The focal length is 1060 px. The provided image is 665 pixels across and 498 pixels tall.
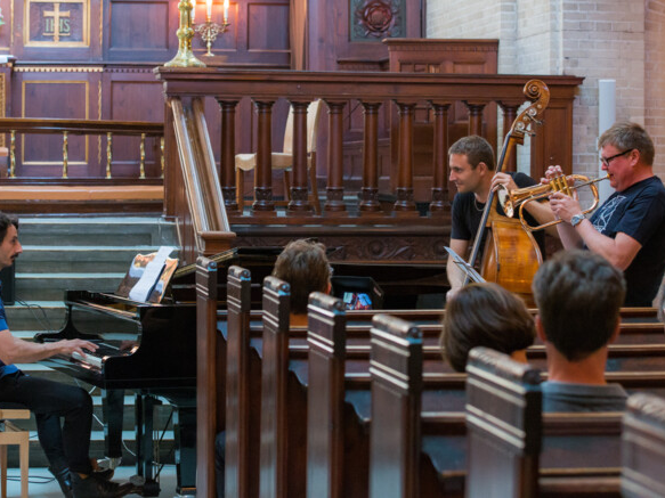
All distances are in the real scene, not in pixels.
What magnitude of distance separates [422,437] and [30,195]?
22.2ft

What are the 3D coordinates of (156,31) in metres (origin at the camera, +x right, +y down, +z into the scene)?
(-1.86, -2.30, 11.20)

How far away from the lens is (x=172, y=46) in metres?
11.2

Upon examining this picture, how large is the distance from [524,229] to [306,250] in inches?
49.4

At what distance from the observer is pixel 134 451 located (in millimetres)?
5867

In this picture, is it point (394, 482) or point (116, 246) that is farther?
point (116, 246)

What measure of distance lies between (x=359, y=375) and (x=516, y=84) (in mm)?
4517

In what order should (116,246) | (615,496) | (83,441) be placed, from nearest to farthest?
(615,496), (83,441), (116,246)

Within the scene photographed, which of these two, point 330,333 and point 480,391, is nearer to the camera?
point 480,391

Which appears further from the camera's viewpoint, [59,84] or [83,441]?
[59,84]

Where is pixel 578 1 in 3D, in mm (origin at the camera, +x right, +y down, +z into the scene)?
(1776, -1784, 7687)

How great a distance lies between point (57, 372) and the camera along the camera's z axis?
613 centimetres

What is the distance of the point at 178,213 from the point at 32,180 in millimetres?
2870

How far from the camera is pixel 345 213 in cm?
633

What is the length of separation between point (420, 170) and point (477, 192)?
3.59m

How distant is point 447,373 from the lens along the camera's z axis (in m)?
2.32

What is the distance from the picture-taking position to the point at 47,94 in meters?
11.1

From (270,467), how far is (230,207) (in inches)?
143

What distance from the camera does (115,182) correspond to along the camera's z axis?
9278 mm

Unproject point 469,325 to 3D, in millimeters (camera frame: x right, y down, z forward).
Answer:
(261, 146, 2031)

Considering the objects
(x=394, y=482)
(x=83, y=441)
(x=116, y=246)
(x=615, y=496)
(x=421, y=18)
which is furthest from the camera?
(x=421, y=18)

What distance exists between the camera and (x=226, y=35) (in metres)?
11.2

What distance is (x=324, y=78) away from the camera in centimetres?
634
